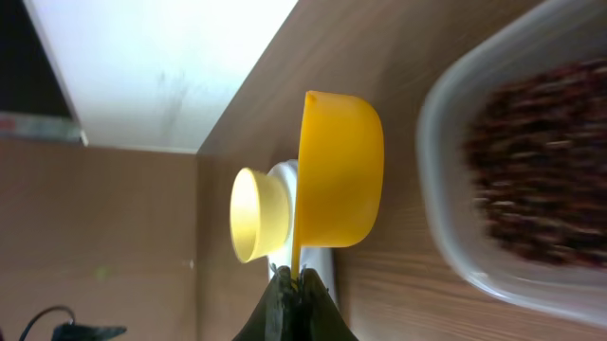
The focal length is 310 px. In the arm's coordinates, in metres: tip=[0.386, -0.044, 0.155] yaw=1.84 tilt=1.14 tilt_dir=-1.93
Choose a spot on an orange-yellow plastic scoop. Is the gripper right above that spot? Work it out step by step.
Orange-yellow plastic scoop: pixel (340, 171)
Going straight down, the gripper lands at: (479, 260)
Offset right in the image ≈ 0.004 m
Offset up in the image ≈ 0.035 m
Image right, in the arm's axes = (cos(yaw), sin(yaw)) = (cos(1.84), sin(1.84)) = (-0.266, 0.964)
Image up, in the arm's axes = (-sin(yaw), cos(yaw)) = (-0.964, -0.266)
Move = offset right × image right + offset up × image up = 0.004 × (-0.266, 0.964) + 0.035 × (-0.964, -0.266) = (-0.035, -0.005) m
Target = tip + move = (0.386, -0.044) + (-0.035, -0.005) = (0.351, -0.049) m
Length of the move = √((-0.035)² + (-0.005)²) = 0.035 m
Lined up (within 0.02 m)? 0.035 ≥ 0.02, so no
